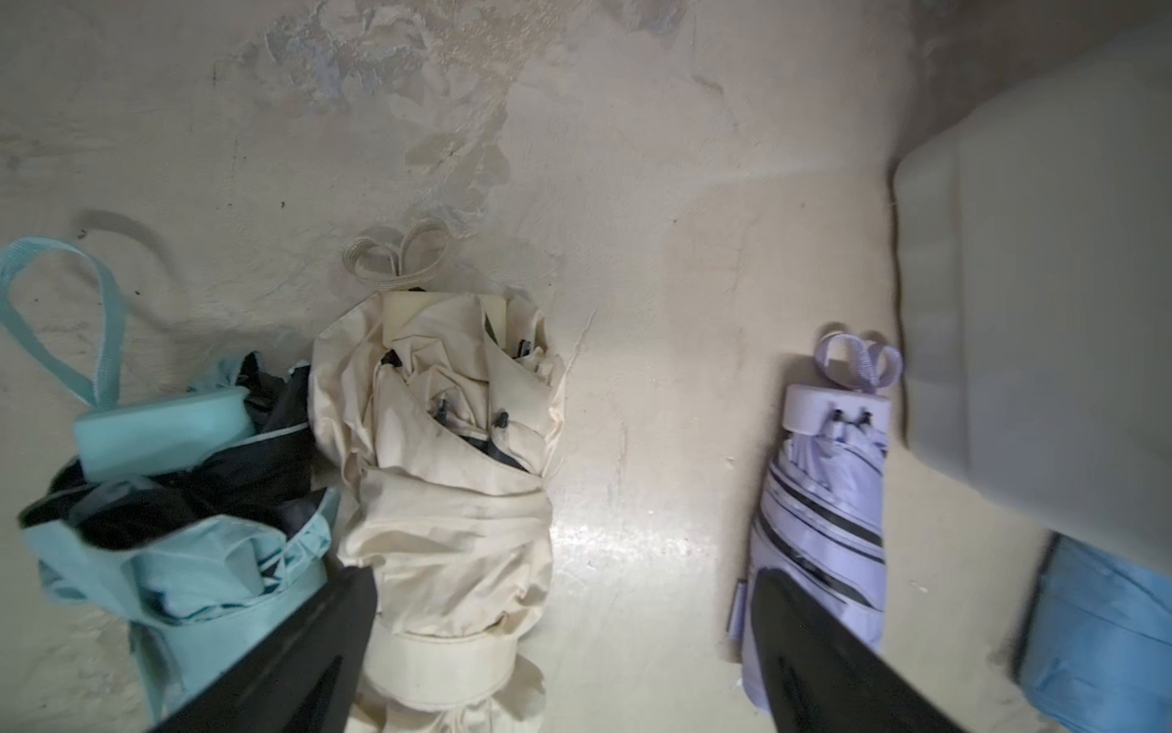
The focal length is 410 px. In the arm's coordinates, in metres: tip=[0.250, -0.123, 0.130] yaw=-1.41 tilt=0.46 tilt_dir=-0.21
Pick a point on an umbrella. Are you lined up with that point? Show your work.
Umbrella: at (815, 532)
Spot straight below the gripper: (536, 482)
Offset right in the image ~ 0.137 m
Offset up in the image ~ -0.034 m
Image right, in the arm's axes = (cos(yaw), sin(yaw)) = (cos(-1.41), sin(-1.41)) = (0.160, -0.987)
Image up, in the arm's axes = (-sin(yaw), cos(yaw)) = (0.987, 0.160)
Move = offset right * image right + offset up * image up = 0.137 * (0.160, -0.987) + (-0.034) * (0.987, 0.160) = (-0.012, -0.141) m
Target = tip + move = (0.250, -0.123) + (-0.012, -0.141) = (0.238, -0.264) m
Distance to move = sqrt((-0.012)**2 + (-0.141)**2) = 0.142 m
Lined up (within 0.02 m)? 0.142 >= 0.02, so no
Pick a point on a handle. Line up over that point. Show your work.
Handle: at (95, 393)
Spot straight below the gripper: (536, 482)
Offset right in the image ~ -0.156 m
Offset up in the image ~ 0.035 m
Image right, in the arm's axes = (cos(yaw), sin(yaw)) = (cos(-1.41), sin(-1.41)) = (0.160, -0.987)
Image up, in the arm's axes = (-sin(yaw), cos(yaw)) = (0.987, 0.160)
Move = offset right * image right + offset up * image up = -0.156 * (0.160, -0.987) + 0.035 * (0.987, 0.160) = (0.010, 0.160) m
Target = tip + move = (0.250, -0.123) + (0.010, 0.160) = (0.260, 0.037) m
Distance to move = sqrt(0.010**2 + 0.160**2) = 0.160 m
Lined up before the move (within 0.02 m)? 0.160 >= 0.02, so no
